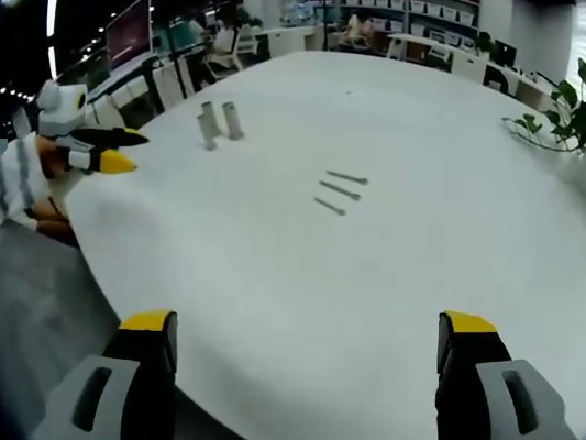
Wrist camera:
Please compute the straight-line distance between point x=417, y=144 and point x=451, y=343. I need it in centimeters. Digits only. 32.7
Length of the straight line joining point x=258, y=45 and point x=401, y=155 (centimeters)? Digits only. 377.1
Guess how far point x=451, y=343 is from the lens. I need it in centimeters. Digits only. 6.6
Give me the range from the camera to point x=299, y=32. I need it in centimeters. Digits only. 268.8
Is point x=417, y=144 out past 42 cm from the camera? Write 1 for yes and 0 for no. 0
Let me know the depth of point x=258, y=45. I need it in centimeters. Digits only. 289.5
